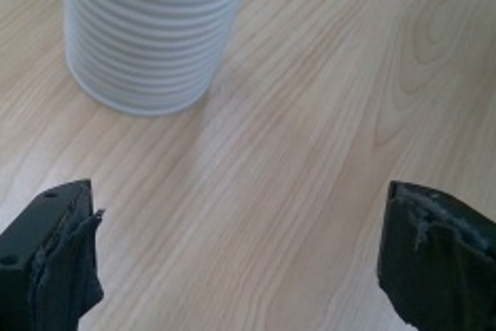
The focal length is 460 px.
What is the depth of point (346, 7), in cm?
27.4
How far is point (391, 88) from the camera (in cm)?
25.3
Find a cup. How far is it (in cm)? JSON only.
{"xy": [153, 1], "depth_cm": 15.4}
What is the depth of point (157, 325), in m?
0.171
